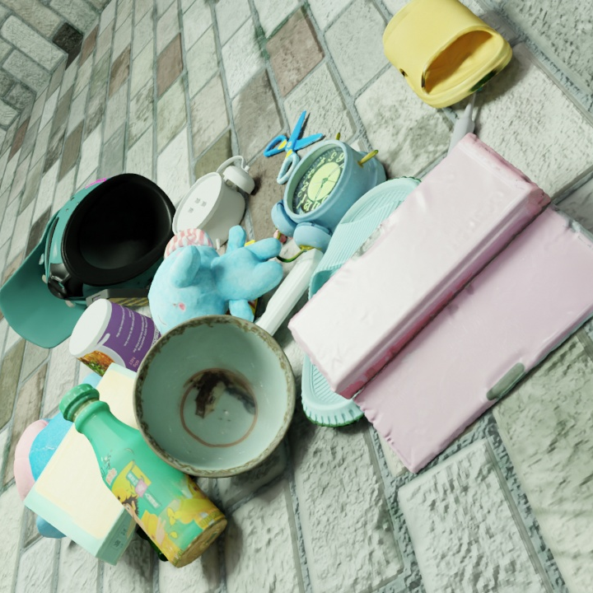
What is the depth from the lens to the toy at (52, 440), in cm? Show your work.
Opposite edges: (90, 374), (52, 538)
Actual size parallel to the image plane ≈ 22.7 cm
Size in the image = √((90 − 52)² + (538 − 374)²) = 168 px
Focal length ≈ 760 px
Depth = focal length × actual size / size in the image = 760 × 22.7 / 168 = 102.7 cm
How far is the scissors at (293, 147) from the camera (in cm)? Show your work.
Opposite edges: (276, 182), (324, 134)
Actual size parallel to the image plane ≈ 9.3 cm
Size in the image = √((324 − 276)² + (182 − 134)²) = 68 px
Depth = focal length × actual size / size in the image = 760 × 9.3 / 68 = 103.9 cm
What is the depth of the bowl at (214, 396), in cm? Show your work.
Opposite edges: (133, 396), (296, 396)
Actual size parallel to the image plane ≈ 16.6 cm
Size in the image = 296 − 133 = 163 px
Depth = focal length × actual size / size in the image = 760 × 16.6 / 163 = 77.4 cm
